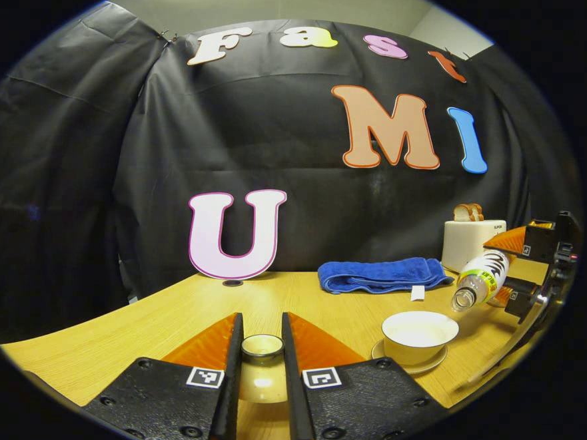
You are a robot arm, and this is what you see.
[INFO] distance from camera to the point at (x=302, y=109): 66.1 cm
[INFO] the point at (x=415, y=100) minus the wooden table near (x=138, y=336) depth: 43.2 cm
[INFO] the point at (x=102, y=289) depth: 52.2 cm
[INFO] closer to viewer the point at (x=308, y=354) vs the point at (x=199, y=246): the point at (x=308, y=354)
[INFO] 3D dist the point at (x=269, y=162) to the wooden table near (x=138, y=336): 66.3 cm
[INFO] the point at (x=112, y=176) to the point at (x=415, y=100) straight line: 126.7 cm
